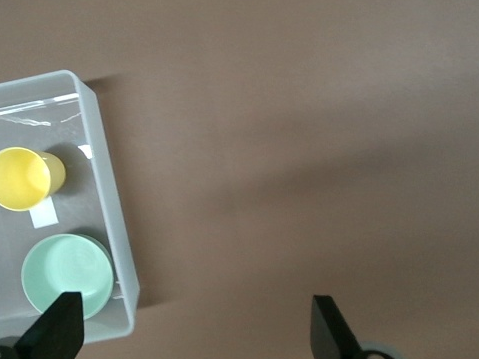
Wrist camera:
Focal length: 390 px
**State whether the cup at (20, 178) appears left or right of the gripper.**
left

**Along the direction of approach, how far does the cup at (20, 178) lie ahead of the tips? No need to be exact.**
34cm

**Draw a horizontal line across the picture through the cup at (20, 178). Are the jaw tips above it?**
no

